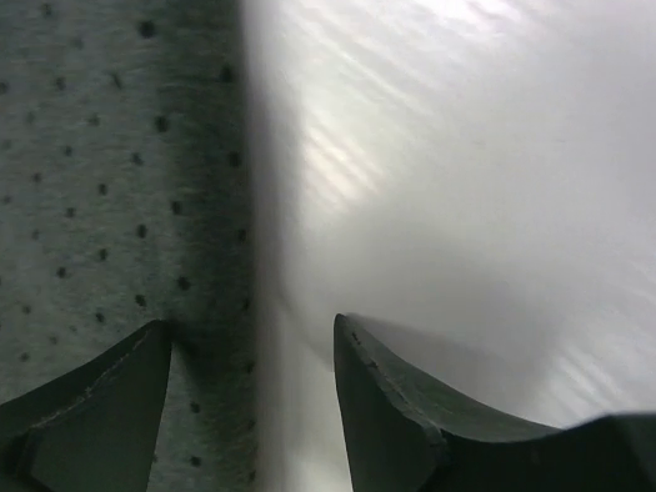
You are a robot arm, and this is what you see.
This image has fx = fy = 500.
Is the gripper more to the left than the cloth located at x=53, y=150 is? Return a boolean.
false
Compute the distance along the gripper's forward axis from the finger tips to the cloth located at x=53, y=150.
Approx. 52mm.
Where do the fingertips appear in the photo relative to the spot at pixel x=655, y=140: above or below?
Below.
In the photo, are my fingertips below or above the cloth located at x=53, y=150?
Below.
